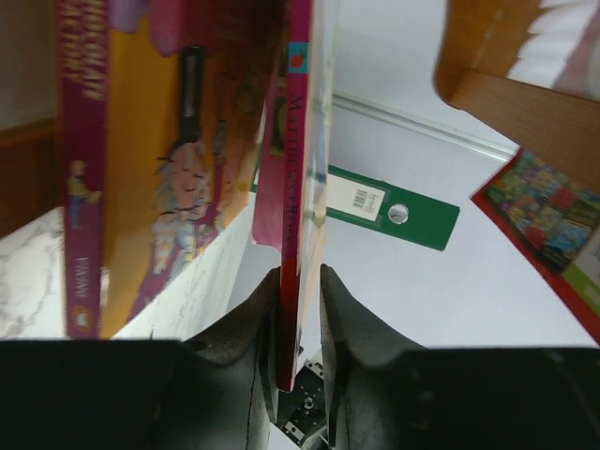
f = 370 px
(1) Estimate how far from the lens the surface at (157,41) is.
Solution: 8.7 cm
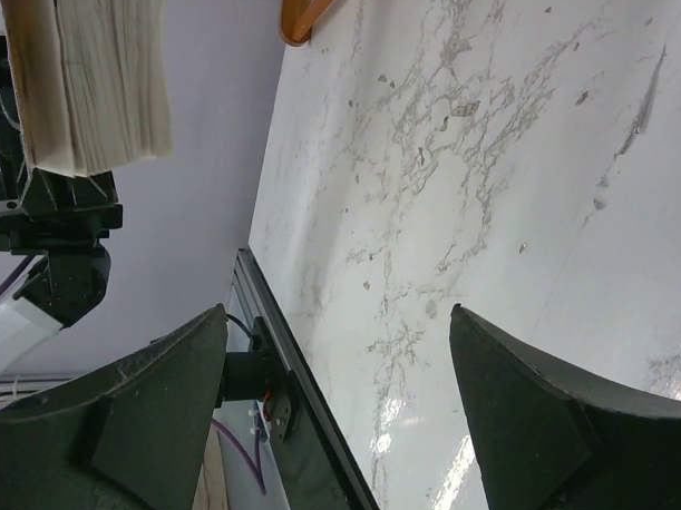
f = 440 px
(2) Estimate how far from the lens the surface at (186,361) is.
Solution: 11.0 cm
